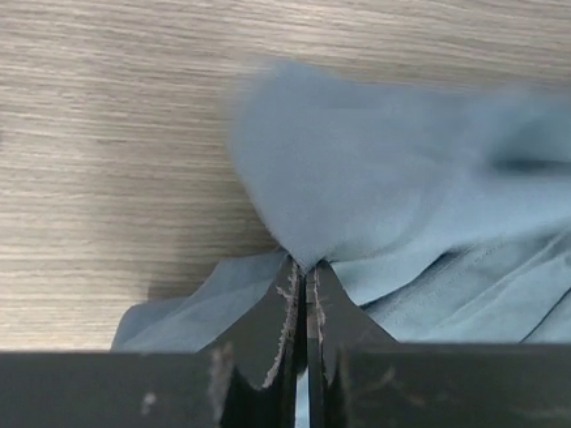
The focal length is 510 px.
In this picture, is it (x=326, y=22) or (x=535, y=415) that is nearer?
(x=535, y=415)

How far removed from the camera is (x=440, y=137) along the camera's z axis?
0.256 metres

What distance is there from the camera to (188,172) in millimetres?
258

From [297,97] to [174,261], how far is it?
103mm

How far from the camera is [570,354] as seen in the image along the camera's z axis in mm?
34

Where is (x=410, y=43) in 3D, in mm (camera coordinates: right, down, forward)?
(66, -90, 266)

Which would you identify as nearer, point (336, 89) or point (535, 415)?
point (535, 415)

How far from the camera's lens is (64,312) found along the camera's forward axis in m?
0.258

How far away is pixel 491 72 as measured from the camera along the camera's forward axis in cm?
27.3

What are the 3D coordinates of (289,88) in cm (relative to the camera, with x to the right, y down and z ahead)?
(0.2, -6.4, 25.9)

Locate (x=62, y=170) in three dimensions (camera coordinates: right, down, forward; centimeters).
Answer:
(-10.6, -2.1, 25.0)

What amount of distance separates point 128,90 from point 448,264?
0.616 ft

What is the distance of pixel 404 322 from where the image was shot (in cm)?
27.8

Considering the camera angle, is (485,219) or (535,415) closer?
(535,415)

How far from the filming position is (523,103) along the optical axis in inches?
10.74

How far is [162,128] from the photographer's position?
0.834 feet

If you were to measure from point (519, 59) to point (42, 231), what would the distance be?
10.42 inches

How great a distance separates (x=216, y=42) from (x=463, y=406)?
0.806 ft

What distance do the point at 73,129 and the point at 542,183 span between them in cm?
23.6

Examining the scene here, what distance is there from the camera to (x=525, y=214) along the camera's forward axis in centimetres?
25.9

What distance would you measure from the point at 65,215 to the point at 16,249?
0.028 meters
